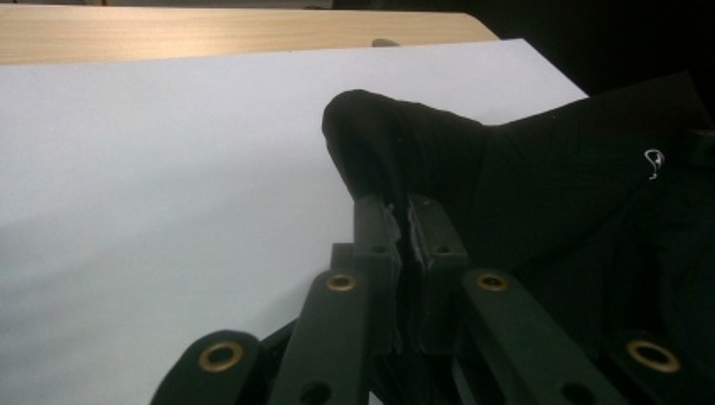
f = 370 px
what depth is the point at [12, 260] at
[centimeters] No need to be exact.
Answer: 16cm
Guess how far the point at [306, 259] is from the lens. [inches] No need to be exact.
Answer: 8in
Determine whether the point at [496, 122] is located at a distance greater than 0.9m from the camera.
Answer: no
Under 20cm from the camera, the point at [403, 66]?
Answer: no
